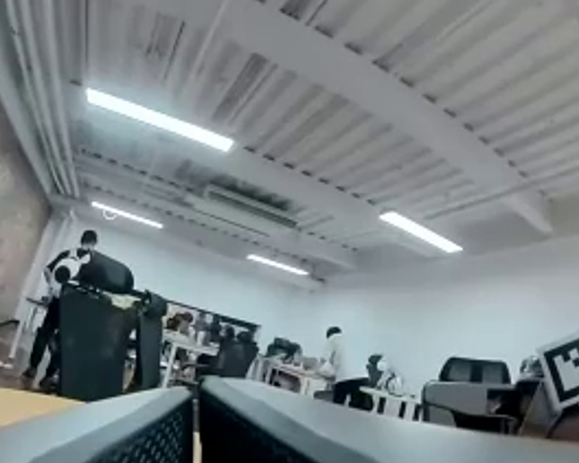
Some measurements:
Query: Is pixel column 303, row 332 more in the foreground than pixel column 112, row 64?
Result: No
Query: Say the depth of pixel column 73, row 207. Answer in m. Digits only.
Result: 3.63
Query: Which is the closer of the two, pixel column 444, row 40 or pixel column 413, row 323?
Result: pixel column 444, row 40
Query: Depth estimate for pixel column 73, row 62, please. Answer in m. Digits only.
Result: 2.22
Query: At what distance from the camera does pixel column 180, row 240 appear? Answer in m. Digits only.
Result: 4.19
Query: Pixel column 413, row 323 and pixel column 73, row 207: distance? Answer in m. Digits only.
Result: 4.61
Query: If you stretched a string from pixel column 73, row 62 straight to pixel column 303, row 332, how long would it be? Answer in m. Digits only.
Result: 4.31
